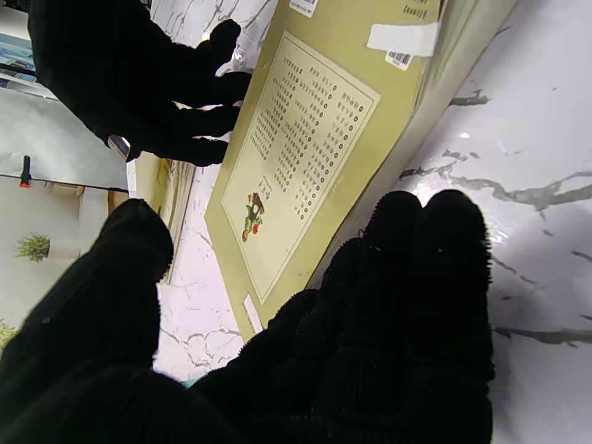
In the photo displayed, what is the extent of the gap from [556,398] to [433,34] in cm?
11.0

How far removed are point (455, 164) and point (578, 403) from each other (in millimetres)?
73

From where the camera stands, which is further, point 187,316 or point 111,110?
point 187,316

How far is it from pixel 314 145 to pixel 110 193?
100.6cm

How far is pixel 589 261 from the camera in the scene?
0.084m

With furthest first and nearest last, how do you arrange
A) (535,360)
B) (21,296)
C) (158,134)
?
(21,296) → (158,134) → (535,360)

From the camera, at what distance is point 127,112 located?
8.35 inches

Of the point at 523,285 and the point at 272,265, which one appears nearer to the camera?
the point at 523,285

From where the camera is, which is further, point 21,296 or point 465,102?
point 21,296

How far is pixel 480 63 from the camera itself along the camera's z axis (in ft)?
0.363

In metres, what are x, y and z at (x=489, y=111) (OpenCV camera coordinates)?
(0.060, -0.034, 0.107)

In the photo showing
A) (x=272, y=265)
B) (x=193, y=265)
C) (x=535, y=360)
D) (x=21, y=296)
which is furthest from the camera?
(x=21, y=296)

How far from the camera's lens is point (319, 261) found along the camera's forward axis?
150mm

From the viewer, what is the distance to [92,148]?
1970 millimetres

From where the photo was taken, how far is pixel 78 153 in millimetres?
1901

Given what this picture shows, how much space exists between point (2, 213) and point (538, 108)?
1.042m

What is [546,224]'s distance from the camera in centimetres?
9.2

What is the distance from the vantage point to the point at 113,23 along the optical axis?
0.673 feet

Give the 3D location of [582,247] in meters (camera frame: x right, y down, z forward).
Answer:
(0.071, 0.006, 0.085)

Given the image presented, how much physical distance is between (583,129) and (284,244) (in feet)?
0.402

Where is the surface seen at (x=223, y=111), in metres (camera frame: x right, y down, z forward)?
(-0.054, -0.081, 0.249)

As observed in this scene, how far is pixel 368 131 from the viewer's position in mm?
133

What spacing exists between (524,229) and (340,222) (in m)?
0.065
